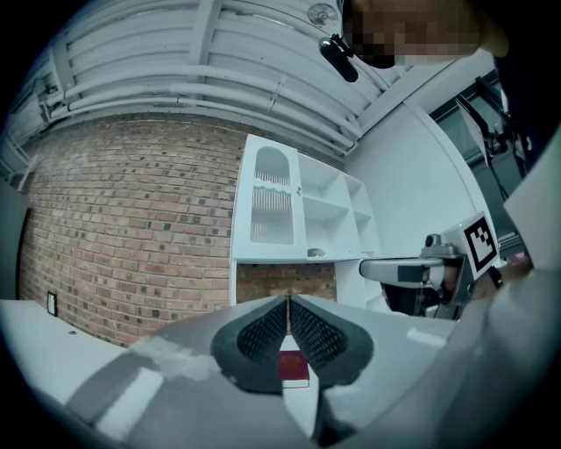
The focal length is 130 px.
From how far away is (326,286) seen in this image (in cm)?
90.4

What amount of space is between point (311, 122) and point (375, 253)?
1.25m

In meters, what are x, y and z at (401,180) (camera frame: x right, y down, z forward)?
(1.056, -0.429, 0.911)

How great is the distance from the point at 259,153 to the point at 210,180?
386 millimetres

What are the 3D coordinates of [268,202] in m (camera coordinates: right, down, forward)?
(-0.064, -0.110, 0.554)

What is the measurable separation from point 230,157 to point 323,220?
83.7 centimetres

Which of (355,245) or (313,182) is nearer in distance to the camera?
(355,245)

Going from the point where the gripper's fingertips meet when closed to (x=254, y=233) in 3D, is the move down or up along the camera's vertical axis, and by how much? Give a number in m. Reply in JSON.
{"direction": "up", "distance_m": 0.032}

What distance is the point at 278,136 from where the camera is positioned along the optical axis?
1.18 metres

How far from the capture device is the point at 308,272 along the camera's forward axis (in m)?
0.88

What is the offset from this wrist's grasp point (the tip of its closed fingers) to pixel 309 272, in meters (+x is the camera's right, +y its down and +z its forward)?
(0.173, 0.254, 0.771)

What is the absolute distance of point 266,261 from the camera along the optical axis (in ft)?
1.77

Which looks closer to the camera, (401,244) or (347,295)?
(347,295)

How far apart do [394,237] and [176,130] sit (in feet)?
6.61

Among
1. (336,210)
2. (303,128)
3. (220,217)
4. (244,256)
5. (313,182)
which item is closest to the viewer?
(244,256)

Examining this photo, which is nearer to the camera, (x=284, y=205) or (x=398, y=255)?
(x=284, y=205)

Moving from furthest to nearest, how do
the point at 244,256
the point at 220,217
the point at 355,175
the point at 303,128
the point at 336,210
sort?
the point at 355,175 > the point at 303,128 > the point at 336,210 > the point at 220,217 > the point at 244,256

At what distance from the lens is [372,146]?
46.19 inches

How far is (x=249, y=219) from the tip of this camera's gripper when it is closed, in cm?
40.2

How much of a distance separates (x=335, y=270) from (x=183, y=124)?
167.2cm

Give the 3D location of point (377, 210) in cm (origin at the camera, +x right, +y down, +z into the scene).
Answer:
(90.5, -16.6, 111.8)

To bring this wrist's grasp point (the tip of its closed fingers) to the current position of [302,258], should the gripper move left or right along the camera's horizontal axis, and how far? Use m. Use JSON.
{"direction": "right", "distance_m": 0.070}

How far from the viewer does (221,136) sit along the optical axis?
2.937ft

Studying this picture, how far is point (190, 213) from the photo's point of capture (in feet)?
2.19

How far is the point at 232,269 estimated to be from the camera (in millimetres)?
423

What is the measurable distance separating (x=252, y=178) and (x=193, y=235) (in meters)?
0.46

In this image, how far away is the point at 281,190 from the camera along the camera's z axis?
58.6cm
